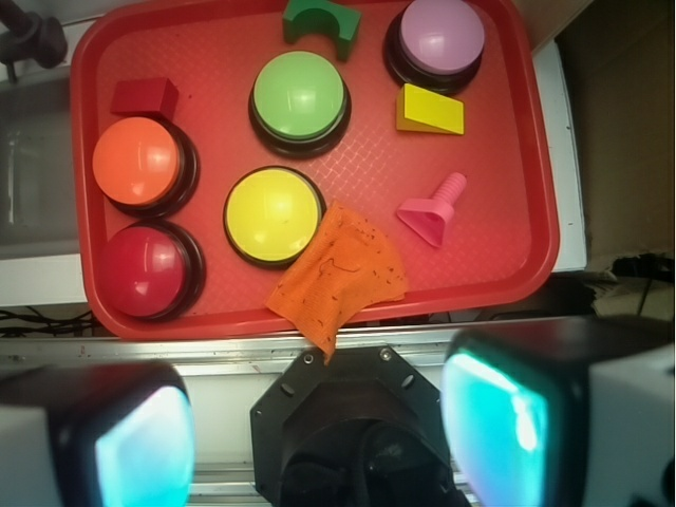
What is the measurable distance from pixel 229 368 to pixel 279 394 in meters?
0.05

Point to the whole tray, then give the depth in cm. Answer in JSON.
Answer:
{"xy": [211, 63], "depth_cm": 30.9}

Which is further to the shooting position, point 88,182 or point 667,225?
point 88,182

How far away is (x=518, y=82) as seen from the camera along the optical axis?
1.000ft

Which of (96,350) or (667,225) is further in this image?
(96,350)

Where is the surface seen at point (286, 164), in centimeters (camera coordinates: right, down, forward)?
(-3.0, -8.3, 30.6)

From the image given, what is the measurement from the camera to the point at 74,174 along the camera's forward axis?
29.4cm

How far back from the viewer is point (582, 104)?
0.31 metres

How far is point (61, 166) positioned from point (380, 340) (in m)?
0.33

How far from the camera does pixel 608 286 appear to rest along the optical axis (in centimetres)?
29.9

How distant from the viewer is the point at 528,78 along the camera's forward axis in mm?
298

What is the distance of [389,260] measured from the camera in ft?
0.92

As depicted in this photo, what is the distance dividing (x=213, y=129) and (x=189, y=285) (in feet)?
0.46

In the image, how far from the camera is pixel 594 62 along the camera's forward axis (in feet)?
0.95

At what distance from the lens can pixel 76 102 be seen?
296 millimetres

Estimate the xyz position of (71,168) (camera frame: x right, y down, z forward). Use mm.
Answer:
(-230, -83, 306)

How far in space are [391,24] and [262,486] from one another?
15.84 inches
